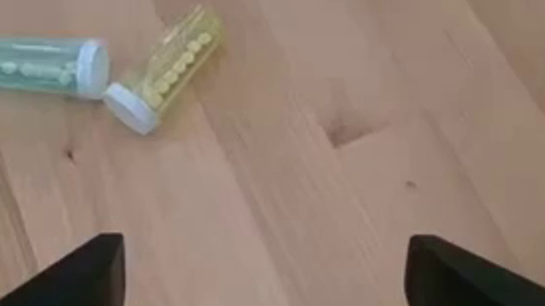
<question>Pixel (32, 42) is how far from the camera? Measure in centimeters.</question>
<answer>28.9 centimeters.</answer>
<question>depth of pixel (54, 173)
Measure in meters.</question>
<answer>Looks like 0.288 meters.</answer>
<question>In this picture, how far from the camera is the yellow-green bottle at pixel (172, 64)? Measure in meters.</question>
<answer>0.295 meters.</answer>
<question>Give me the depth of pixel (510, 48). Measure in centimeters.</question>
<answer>Close to 31.8 centimeters.</answer>
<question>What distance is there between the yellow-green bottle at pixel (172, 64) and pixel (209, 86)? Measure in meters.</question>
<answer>Looks like 0.021 meters.</answer>
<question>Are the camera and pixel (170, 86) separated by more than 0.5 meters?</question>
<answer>no</answer>
